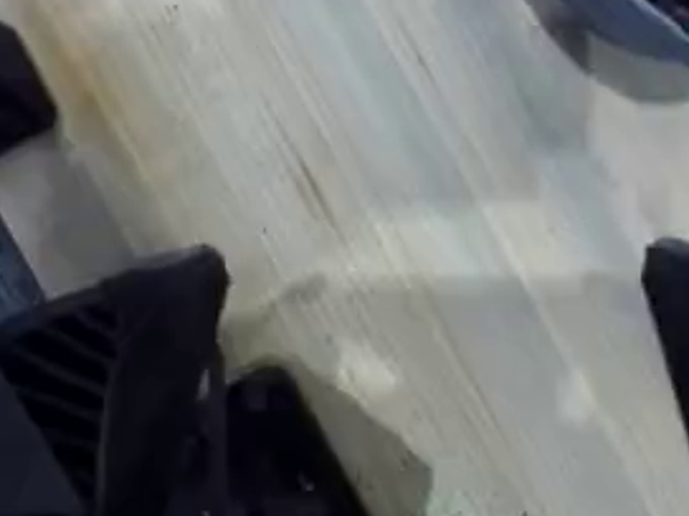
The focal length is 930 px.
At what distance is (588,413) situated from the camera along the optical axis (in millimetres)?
367

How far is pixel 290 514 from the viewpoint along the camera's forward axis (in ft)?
1.202

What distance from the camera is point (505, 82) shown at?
1.178 feet

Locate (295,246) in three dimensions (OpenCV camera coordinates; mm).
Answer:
(-19, -5, 371)

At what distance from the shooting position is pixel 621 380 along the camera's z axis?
1.196 ft

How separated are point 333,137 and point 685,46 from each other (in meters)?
0.138

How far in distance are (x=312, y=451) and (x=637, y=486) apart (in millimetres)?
130

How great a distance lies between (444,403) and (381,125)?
11.4 cm

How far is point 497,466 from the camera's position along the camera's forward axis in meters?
0.372

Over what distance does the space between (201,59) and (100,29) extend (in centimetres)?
4.2

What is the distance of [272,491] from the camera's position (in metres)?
0.365

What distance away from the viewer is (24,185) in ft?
1.241

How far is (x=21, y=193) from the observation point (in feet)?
1.242

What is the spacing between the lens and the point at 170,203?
0.374 m

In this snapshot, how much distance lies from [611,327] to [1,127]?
9.80 inches

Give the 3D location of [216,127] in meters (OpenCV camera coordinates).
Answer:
(-0.050, -0.052, 0.370)

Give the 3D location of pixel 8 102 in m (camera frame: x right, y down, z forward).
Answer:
(-0.127, -0.060, 0.362)

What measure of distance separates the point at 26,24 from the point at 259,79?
0.309 ft
